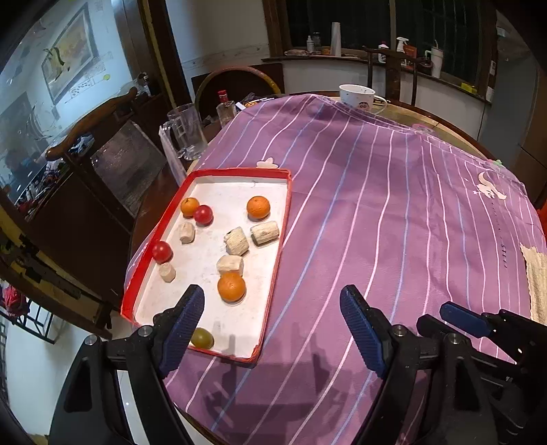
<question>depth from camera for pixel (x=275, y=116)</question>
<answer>Approximately 47.8 centimetres</answer>
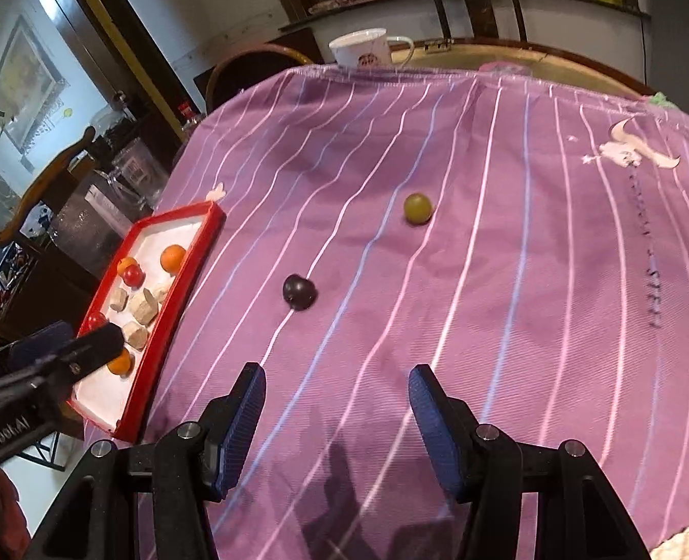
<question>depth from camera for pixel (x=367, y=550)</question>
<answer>Approximately 13.8 centimetres</answer>
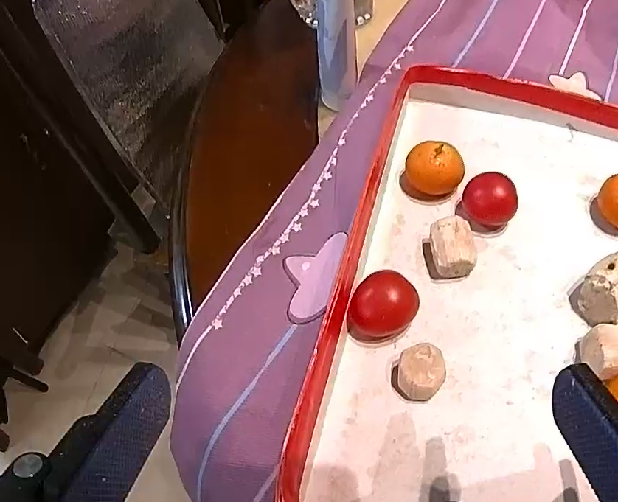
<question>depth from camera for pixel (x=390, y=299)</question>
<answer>Approximately 21.1 centimetres</answer>
